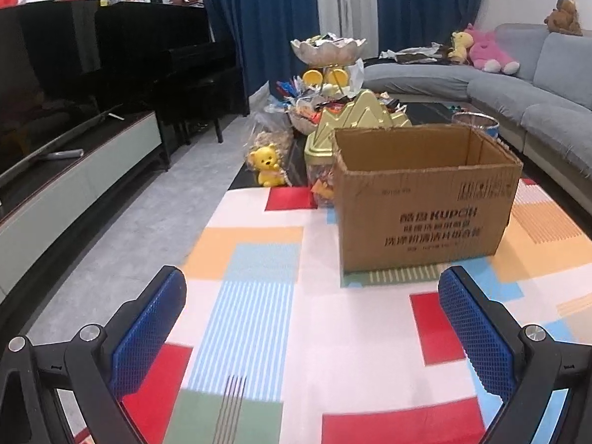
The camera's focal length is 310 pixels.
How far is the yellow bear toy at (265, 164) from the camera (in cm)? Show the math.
Real size: about 8.4 cm
Opposite edges: (260, 147), (273, 186)
Apparent size = sqrt((273 - 260)^2 + (186 - 147)^2) = 41 px
Depth = focal length * real size / apparent size = 310 * 8.4 / 41 = 63.5 cm
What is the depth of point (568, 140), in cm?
88.4
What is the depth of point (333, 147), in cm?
40.0
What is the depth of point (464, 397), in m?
0.216
